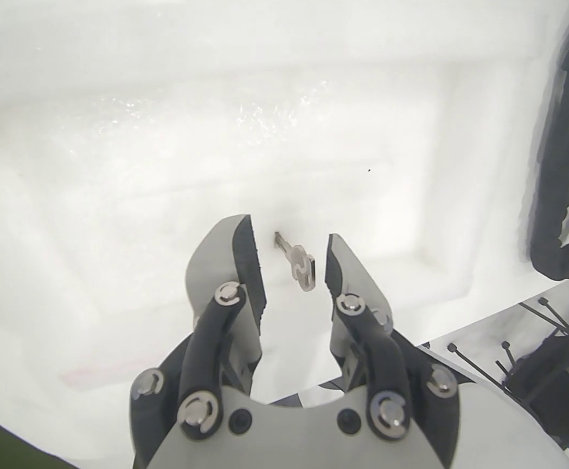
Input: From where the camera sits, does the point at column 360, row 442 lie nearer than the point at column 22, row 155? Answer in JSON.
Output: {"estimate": true}
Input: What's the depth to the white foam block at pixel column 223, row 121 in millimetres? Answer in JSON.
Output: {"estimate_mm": 127}
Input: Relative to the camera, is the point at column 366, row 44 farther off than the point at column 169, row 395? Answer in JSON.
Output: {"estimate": true}
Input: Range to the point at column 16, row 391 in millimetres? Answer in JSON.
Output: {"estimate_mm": 182}
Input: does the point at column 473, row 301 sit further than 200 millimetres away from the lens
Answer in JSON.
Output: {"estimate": true}
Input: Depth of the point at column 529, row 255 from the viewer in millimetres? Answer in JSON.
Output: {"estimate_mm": 238}
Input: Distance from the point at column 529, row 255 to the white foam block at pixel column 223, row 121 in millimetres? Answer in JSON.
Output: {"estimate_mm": 302}
